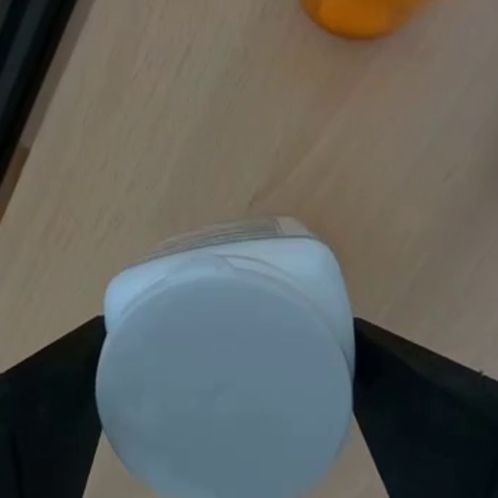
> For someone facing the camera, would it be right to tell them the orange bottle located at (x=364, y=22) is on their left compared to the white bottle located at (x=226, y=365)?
yes
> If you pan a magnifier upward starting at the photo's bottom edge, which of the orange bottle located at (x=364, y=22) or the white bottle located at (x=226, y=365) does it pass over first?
the white bottle
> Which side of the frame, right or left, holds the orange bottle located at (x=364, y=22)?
right
